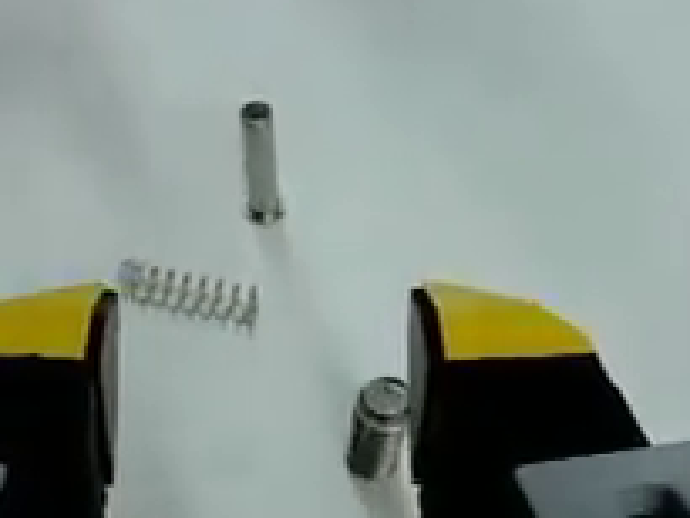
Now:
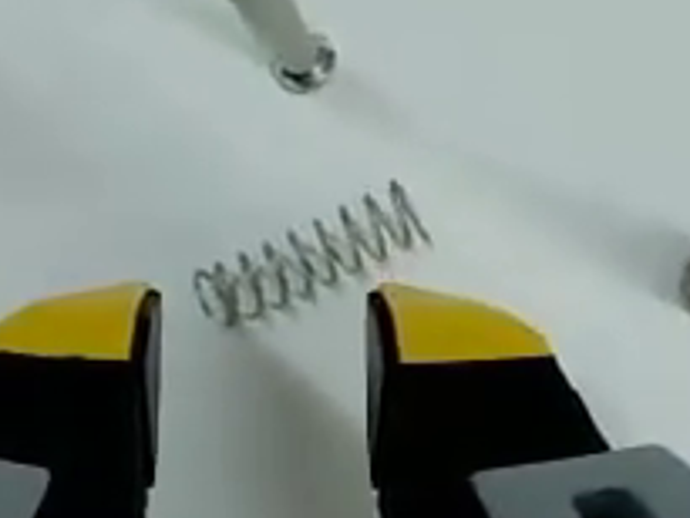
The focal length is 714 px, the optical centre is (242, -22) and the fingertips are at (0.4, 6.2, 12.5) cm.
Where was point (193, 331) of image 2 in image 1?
[136, 329]
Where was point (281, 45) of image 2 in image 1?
[255, 189]
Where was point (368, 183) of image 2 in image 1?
[242, 279]
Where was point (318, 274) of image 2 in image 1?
[188, 305]
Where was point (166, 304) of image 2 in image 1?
[121, 304]
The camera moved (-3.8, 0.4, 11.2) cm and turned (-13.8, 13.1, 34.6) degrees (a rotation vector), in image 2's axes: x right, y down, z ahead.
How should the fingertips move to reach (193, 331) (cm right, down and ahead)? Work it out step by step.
Match in image 1: (136, 329)
Lens distortion: noticeable, but triangulation still works here
Without the rotation = (136, 329) rotated by (13.8, -13.1, -34.6) degrees = (149, 194)
Shift in y = 194 - 331 = -137 px
Pixels from centre = 194 - (-22) = 216 px
Depth = (focal length * move down - pixels from centre * move ahead) / shift = (714 * 0.4 - 216 * 11.2) / (-137) = (285.6 - 2419.2) / (-137) = -2133.6 / (-137) = 15.6 cm
Right of the camera ≈ -1.2 cm
Down from the camera ≈ 8.5 cm
From the fingertips = (right, down, depth) - fingertips = (-1.2, 8.5, 15.6) - (0.4, 6.2, 12.5) = (-1.6, 2.3, 3.1) cm
Is that point where the fingertips would close? no
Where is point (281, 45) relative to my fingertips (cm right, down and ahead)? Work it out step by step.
Match in image 1: (255, 189)
Lens distortion: small
Without the rotation = (255, 189) rotated by (13.8, -13.1, -34.6) degrees = (166, 26)
Shift in x = 166 - 281 = -115 px
Pixels from centre = 166 - 242 = -76 px
Depth = (focal length * move right - pixels from centre * move ahead) / shift = (714 * (-3.8) - (-76) * 11.2) / (-115) = (-2713.2 - (-851.2)) / (-115) = -1862 / (-115) = 16.2 cm
Right of the camera = (x - centre x) * depth / focal length = (281 - 242) * 16.2 / 714 = 0.9 cm
Down from the camera = (y - centre y) * depth / focal length = (45 - (-22)) * 16.2 / 714 = 1.5 cm
From the fingertips = (right, down, depth) - fingertips = (0.9, 1.5, 16.2) - (0.4, 6.2, 12.5) = (0.5, -4.7, 3.7) cm
Is that point where the fingertips would close? no
